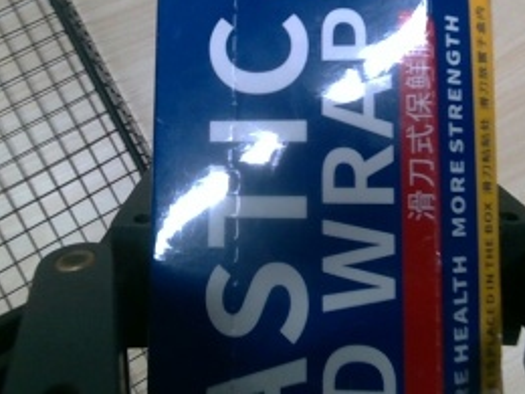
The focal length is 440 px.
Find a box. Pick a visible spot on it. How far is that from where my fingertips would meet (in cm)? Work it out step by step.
Where the fingertips would meet: at (302, 180), depth ≈ 11.4 cm
Box: at (326, 269), depth ≈ 6.8 cm
Ahead = object depth - fingertip depth = 6.8 - 11.4 = -4.6 cm
Right of the fingertips ≈ 0.0 cm
Down from the fingertips ≈ 1.1 cm
Total distance = √(ahead² + right² + down²) = √((-4.6)² + 0.0² + 1.1²) = 4.7 cm
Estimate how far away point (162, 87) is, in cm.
7.0
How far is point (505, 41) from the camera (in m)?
0.280
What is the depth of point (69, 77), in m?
0.249
